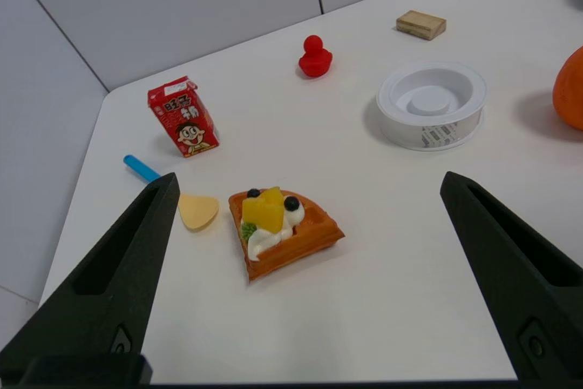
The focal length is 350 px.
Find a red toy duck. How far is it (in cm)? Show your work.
Position in the image: (316, 61)
Edges: (304, 53), (331, 61)
Size in pixels = √((331 − 304)² + (61 − 53)²) = 28 px
Real size ≈ 3.7 cm
Depth = focal length × real size / size in pixels = 350 × 3.7 / 28 = 46.2 cm
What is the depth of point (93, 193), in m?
0.45
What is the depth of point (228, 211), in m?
0.36
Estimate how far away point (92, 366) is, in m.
0.06
